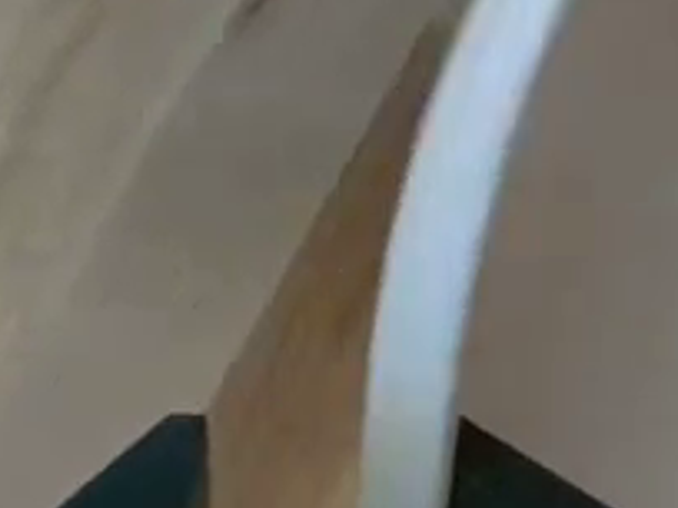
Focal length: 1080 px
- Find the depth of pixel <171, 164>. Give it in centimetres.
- 26.4 cm
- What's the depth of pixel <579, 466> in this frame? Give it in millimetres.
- 143 mm
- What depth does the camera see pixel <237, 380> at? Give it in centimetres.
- 26.0 cm
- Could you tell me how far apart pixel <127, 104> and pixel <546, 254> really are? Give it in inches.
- 6.1 in
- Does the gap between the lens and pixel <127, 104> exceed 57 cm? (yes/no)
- No
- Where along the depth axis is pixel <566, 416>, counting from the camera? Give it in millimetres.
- 141 mm
